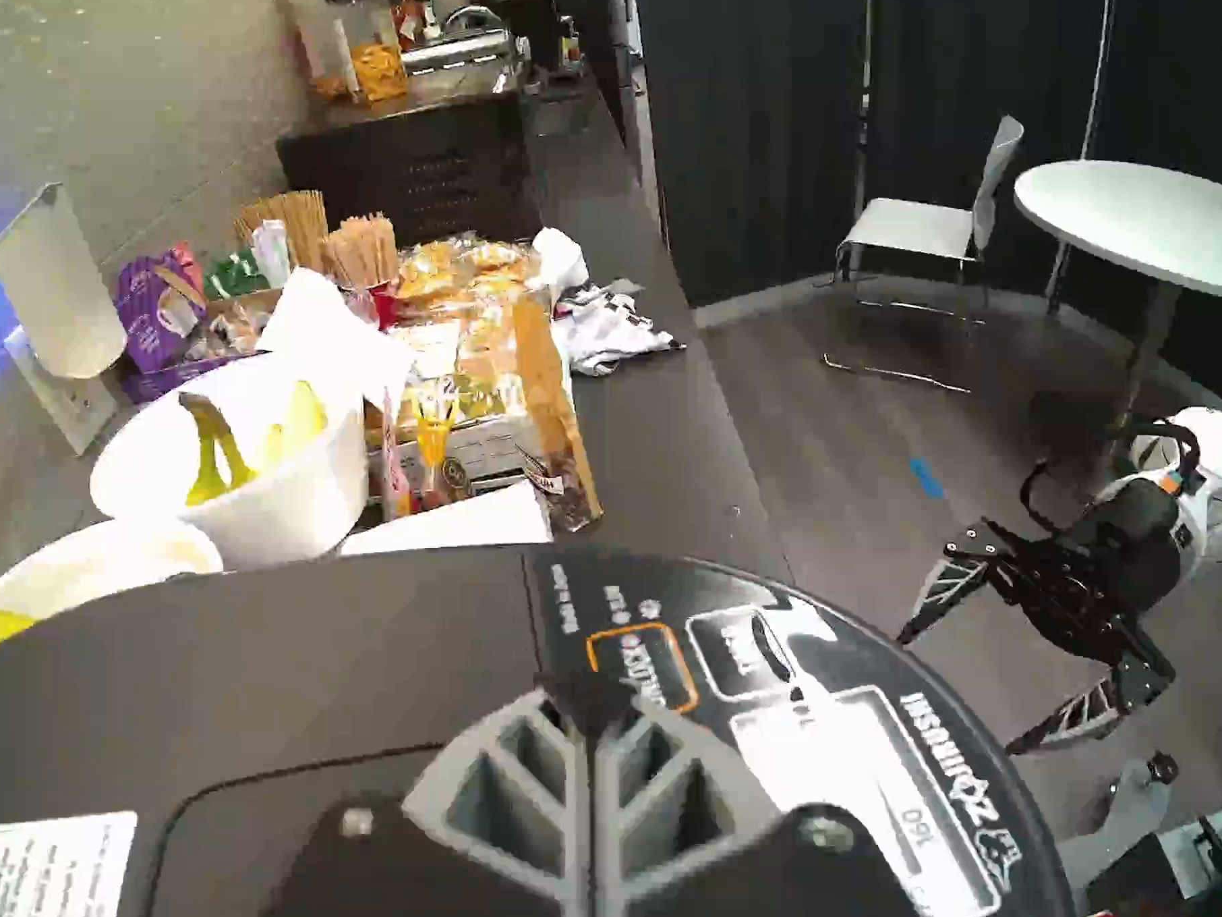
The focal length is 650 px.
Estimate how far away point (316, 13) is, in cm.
97.4
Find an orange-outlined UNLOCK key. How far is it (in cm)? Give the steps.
Location: (642, 653)
Edges: (600, 631), (694, 682)
Apparent size = sqrt((694 - 600)^2 + (682 - 631)^2) = 107 px
Physical size ≈ 2.2 cm
Distance = focal length * physical size / apparent size = 650 * 2.2 / 107 = 13.4 cm
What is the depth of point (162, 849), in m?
0.103
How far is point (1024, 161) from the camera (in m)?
2.415
